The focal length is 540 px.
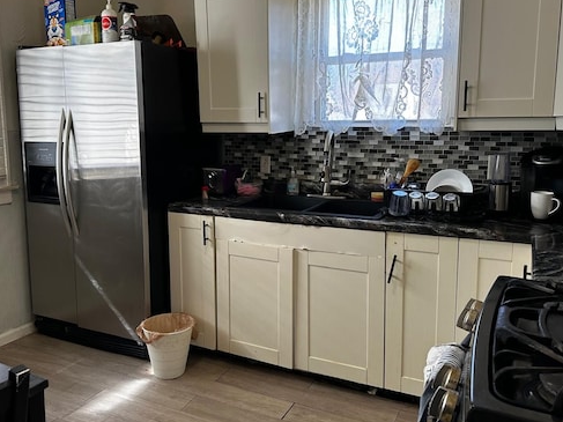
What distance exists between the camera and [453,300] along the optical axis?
2340 millimetres

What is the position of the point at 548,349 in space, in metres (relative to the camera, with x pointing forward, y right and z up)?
(1.00, 0.48, -0.25)

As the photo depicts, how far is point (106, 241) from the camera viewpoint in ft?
9.67

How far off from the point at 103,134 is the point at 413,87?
63.8 inches

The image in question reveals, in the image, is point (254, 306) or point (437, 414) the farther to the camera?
point (254, 306)

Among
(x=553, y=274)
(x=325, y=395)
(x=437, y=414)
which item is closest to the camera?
(x=437, y=414)

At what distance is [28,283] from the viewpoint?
130 inches

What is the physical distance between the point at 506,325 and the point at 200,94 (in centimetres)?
228

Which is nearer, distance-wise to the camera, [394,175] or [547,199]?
[547,199]

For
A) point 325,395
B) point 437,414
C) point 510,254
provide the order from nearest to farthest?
point 437,414 → point 510,254 → point 325,395

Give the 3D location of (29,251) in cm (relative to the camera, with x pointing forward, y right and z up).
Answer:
(326, -155, -25)

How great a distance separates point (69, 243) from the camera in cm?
307

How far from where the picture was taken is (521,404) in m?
0.83

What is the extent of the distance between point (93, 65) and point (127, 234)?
0.91 metres

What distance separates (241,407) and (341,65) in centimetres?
178

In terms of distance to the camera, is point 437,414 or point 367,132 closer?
point 437,414

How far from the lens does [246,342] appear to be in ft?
9.31

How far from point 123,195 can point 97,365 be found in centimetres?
94

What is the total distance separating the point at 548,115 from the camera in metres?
2.35

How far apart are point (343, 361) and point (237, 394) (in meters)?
0.54

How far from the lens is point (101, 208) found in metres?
2.92

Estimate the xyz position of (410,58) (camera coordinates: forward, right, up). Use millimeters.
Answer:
(2673, 637, 753)

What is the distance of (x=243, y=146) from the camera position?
3378 millimetres
